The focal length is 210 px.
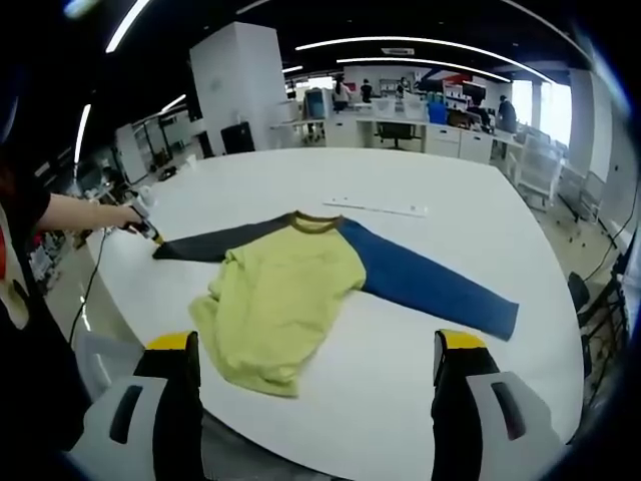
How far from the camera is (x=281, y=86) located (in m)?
2.742

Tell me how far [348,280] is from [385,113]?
7.424 ft

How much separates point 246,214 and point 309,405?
549 millimetres

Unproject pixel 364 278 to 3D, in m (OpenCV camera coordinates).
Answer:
(0.086, 0.066, 0.371)

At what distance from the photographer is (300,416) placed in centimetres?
20.8

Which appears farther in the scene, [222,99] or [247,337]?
[222,99]

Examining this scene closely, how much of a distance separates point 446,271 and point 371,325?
190mm

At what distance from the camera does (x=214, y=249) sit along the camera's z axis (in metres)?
0.510

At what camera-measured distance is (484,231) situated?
1.384 feet

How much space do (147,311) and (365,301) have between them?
0.489m

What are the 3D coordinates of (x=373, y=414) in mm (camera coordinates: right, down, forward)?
(73, 222, 197)

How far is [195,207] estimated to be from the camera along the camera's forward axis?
0.745 metres

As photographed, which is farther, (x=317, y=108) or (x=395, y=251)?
(x=317, y=108)

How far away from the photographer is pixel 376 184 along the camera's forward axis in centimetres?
67.4

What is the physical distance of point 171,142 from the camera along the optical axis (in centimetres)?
429.6

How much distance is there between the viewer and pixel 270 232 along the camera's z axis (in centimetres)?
53.2

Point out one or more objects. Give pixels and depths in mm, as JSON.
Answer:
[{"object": "shirt", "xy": [290, 296], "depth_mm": 363}, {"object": "dark sleeve", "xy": [215, 243], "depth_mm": 531}, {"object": "blue sleeve", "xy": [431, 283], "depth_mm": 343}, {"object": "thin pale strip", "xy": [373, 208], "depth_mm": 561}, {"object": "white tabletop", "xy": [451, 241], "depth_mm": 420}]

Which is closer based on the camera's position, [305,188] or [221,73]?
[305,188]
